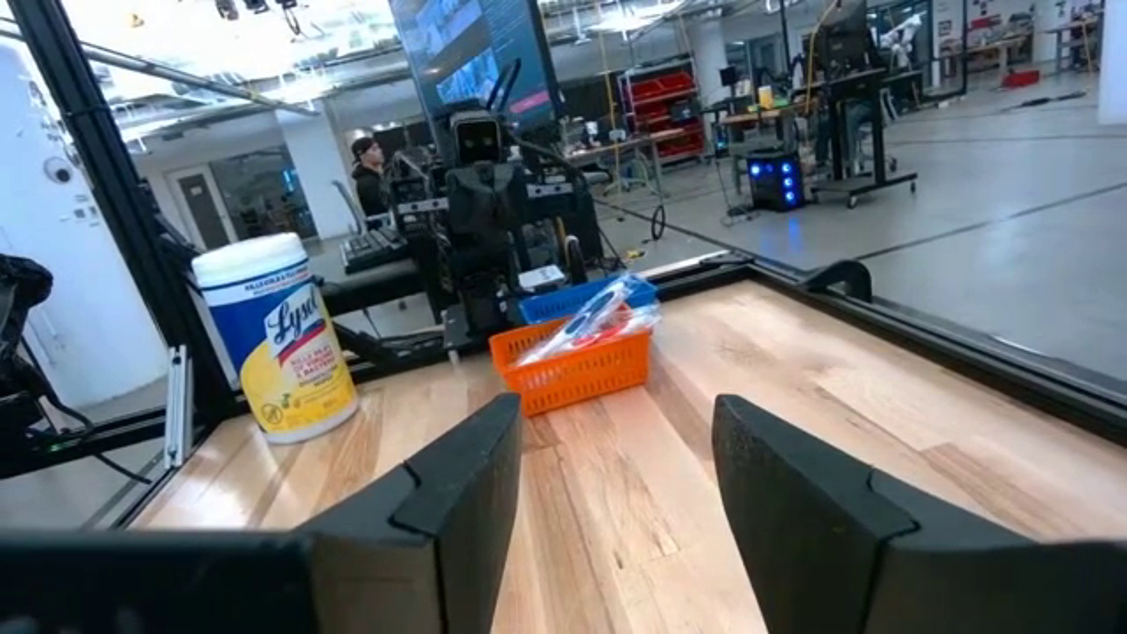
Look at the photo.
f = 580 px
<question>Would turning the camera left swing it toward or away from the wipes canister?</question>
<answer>toward</answer>
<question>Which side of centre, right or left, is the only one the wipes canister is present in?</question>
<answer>left</answer>
